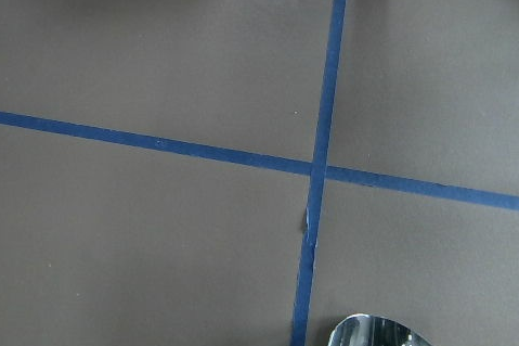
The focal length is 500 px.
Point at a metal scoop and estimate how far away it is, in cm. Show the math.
Pixel: (365, 337)
Endpoints: (329, 338), (424, 338)
Span in pixels = 424 - 329 = 95 px
Real span: about 6.2 cm
Depth = focal length * real span / span in pixels = 500 * 6.2 / 95 = 32.6 cm
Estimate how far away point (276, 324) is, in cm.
34.6
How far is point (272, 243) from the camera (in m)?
0.361
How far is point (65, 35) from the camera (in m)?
0.416
